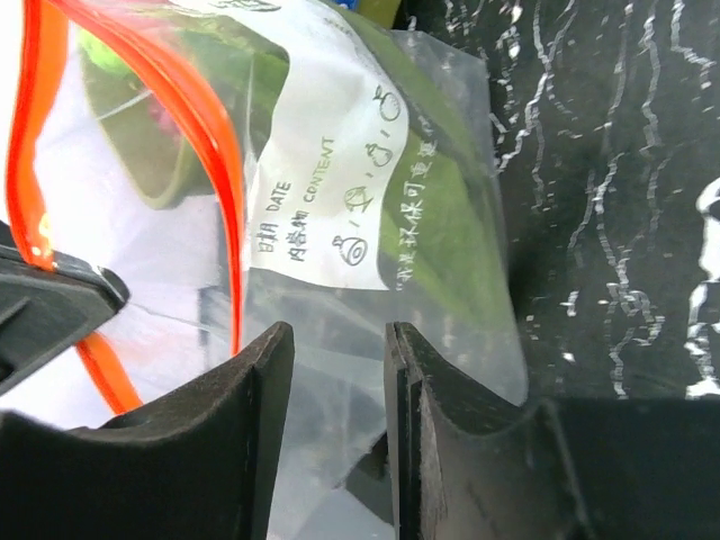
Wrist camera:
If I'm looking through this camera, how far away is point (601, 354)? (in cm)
28.9 centimeters.

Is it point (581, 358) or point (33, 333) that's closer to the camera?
Point (33, 333).

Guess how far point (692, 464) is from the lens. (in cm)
3.1 centimeters.

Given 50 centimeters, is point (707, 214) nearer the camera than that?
Yep.

